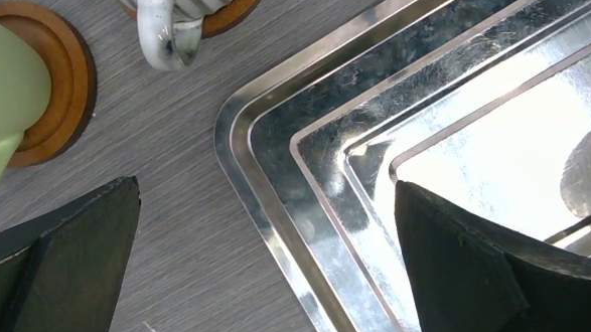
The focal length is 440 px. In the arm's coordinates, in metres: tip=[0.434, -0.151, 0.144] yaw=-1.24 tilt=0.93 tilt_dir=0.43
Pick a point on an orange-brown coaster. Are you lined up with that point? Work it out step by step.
Orange-brown coaster: pixel (48, 33)
Spot straight below the gripper: (294, 175)
Gap right in the picture ≈ -0.158 m
Gap up in the picture ≈ 0.091 m
Picture right, in the arm's axes = (cos(yaw), sin(yaw)) = (cos(-1.24), sin(-1.24)) = (0.325, -0.946)
Picture up, in the arm's axes = (-sin(yaw), cos(yaw)) = (0.946, 0.325)
Move = gap right × picture right + gap up × picture up = -0.158 × (0.325, -0.946) + 0.091 × (0.946, 0.325) = (0.035, 0.179) m
Goal = tip + move = (0.434, -0.151) + (0.035, 0.179) = (0.469, 0.028) m
Distance to move = √(0.035² + 0.179²) = 0.182 m
Lined up (within 0.02 m)? 0.182 ≥ 0.02, so no
